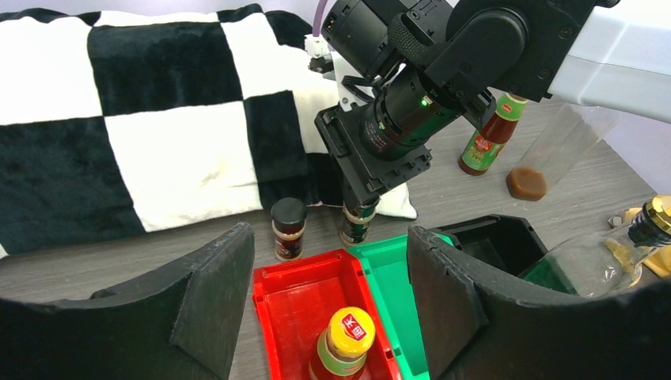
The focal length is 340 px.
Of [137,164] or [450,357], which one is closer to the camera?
[450,357]

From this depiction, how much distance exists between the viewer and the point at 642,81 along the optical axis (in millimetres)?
168

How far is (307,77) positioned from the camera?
1.426 ft

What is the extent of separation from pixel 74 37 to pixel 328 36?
1.058ft

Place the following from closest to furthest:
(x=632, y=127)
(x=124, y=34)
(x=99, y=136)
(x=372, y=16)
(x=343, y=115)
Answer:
(x=372, y=16)
(x=343, y=115)
(x=99, y=136)
(x=124, y=34)
(x=632, y=127)

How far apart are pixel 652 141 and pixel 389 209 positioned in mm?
556

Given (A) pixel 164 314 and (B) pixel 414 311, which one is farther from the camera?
(B) pixel 414 311

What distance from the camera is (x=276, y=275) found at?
1.350ft

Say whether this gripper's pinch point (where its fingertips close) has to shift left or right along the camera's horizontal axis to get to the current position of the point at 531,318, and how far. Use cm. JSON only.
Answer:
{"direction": "right", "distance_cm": 3.5}

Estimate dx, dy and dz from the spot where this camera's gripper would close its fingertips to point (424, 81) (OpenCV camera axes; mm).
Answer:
(64, -94, 87)

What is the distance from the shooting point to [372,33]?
238 millimetres

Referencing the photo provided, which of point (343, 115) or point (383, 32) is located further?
point (343, 115)

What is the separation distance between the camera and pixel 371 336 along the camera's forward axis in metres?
0.238

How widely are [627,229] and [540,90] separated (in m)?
0.158

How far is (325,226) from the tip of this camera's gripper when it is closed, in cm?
36.1

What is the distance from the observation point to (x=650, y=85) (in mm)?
167

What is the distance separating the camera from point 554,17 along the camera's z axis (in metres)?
0.167

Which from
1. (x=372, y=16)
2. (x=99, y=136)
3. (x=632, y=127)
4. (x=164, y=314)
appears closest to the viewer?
(x=164, y=314)

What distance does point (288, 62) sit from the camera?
0.429m

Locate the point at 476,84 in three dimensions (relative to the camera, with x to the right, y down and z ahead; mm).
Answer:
(84, -64, 201)

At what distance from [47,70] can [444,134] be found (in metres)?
0.595

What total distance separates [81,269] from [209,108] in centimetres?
26.8

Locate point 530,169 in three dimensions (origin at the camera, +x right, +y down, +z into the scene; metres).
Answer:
(0.322, -0.037, 0.560)

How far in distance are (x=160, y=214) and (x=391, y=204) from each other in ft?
1.002

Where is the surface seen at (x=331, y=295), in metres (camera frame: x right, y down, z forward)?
(-0.004, 0.134, 0.443)

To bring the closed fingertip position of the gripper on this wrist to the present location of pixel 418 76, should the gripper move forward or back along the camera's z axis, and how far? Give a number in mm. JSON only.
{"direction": "forward", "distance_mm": 87}

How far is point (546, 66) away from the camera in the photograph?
183 mm
